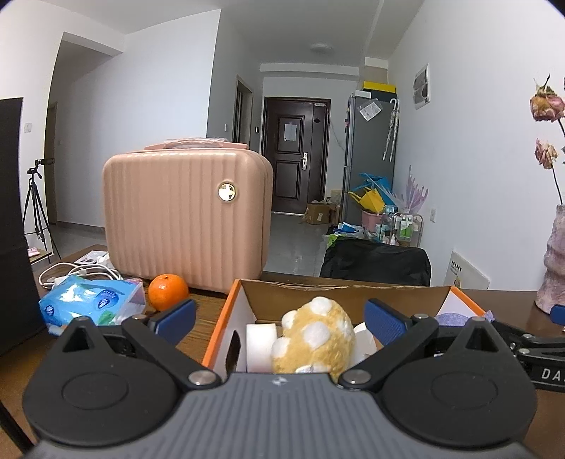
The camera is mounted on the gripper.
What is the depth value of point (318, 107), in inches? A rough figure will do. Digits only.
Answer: 167
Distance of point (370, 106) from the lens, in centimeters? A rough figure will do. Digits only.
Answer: 255
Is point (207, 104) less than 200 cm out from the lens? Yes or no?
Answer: No
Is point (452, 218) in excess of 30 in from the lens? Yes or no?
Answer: Yes
